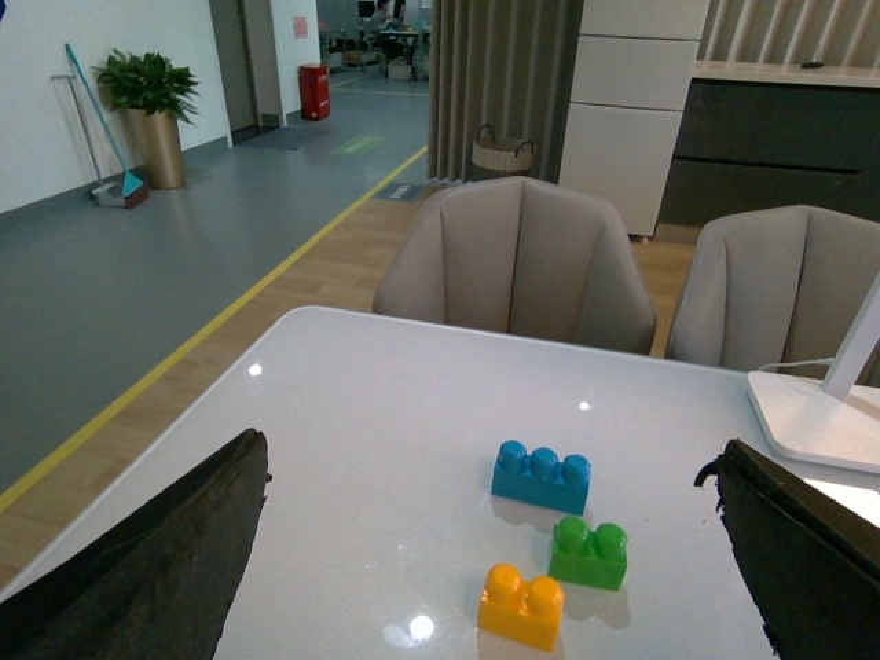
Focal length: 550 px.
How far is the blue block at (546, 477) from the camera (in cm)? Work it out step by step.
True span ≈ 9.0 cm
Edges: (496, 466), (587, 487)
Span in pixels = √((587 − 496)² + (487 − 466)²) = 93 px
Distance = focal length × true span / span in pixels = 550 × 9.0 / 93 = 53.2 cm
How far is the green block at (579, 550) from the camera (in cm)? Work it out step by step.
True span ≈ 6.1 cm
Edges: (553, 545), (626, 559)
Span in pixels = √((626 − 553)² + (559 − 545)²) = 74 px
Distance = focal length × true span / span in pixels = 550 × 6.1 / 74 = 45.3 cm
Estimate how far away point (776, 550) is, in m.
0.083
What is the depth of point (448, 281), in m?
0.971
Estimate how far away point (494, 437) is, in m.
0.658
